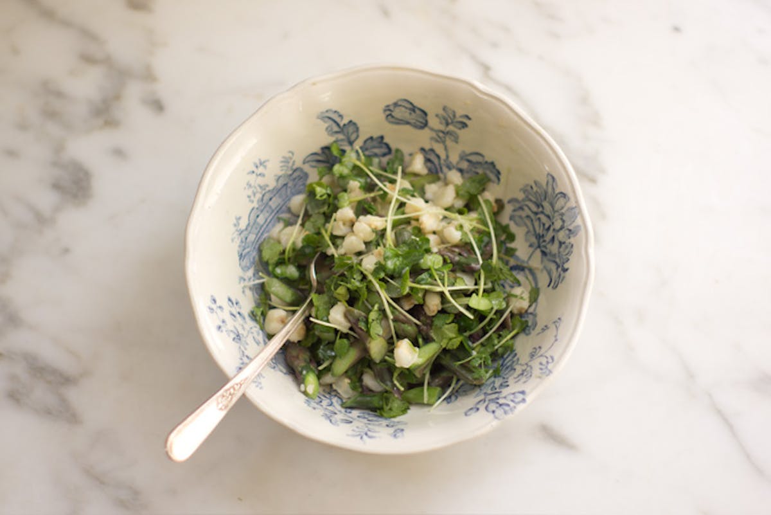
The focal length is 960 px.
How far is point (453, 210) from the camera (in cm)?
54.7
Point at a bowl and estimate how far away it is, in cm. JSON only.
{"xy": [444, 146], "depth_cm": 56.3}
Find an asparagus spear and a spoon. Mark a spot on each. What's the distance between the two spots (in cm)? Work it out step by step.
Asparagus spear: at (302, 368), depth ≈ 51.6 cm
Spoon: at (230, 389), depth ≈ 48.0 cm
Offset in the image plane ≈ 3.3 cm
Depth offset = 51.6 - 48.0 = 3.6 cm
Straight-line distance = √(offset in the image plane² + depth offset²) = √(3.3² + 3.6²) = 4.9 cm
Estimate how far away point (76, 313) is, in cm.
57.8
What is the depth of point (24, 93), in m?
0.60
